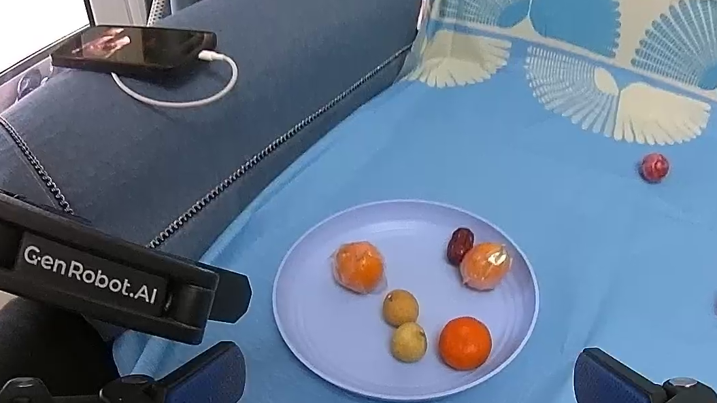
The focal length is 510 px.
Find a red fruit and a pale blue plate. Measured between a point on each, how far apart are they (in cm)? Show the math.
Red fruit: pixel (654, 167), depth ≈ 48.9 cm
Pale blue plate: pixel (340, 366), depth ≈ 34.2 cm
Difference in the image plane ≈ 34.4 cm
Depth difference = 48.9 − 34.2 = 14.7 cm
Total distance = √(difference in the image plane² + depth difference²) = √(34.4² + 14.7²) = 37.4 cm
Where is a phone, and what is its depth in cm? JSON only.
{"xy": [136, 48], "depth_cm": 37.6}
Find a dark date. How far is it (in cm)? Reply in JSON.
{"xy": [459, 245], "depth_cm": 41.0}
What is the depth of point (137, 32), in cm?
40.1
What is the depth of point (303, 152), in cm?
52.8
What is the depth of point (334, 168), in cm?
51.2
